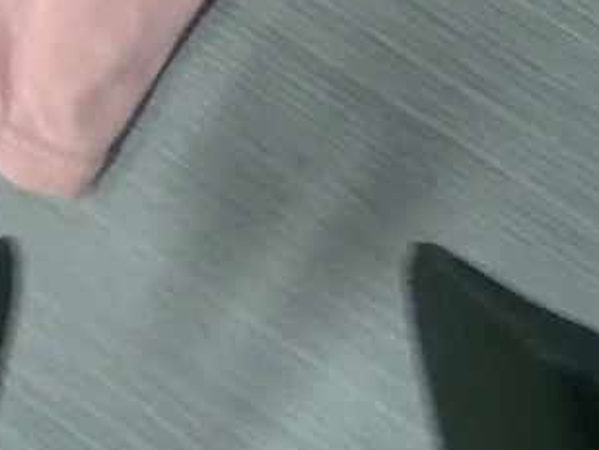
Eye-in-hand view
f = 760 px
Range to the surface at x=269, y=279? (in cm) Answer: about 25.0 centimetres
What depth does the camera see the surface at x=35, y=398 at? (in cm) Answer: about 26.1 centimetres
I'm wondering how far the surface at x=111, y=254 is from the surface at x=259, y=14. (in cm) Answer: about 9.2 centimetres
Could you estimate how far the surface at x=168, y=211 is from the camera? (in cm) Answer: about 24.8 centimetres
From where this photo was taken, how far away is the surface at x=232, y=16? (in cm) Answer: about 23.7 centimetres
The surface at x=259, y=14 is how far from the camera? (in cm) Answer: about 23.7 centimetres
